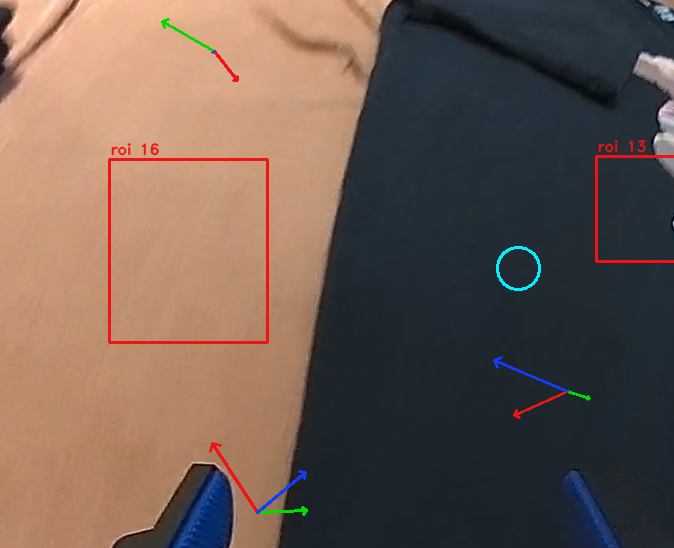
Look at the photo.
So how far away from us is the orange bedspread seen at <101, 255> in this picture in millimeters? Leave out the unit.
223
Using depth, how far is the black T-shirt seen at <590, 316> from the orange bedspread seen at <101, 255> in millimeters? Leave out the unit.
200
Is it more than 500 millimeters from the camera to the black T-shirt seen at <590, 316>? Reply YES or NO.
NO
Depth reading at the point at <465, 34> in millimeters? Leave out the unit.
393
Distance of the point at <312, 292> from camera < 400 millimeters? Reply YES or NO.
YES
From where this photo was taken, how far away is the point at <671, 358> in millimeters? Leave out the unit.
244
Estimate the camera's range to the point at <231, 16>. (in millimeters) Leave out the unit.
345
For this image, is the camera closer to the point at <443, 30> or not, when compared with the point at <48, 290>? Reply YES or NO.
NO
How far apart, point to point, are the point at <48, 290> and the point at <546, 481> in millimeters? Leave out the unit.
186
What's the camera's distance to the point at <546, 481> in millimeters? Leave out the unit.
197
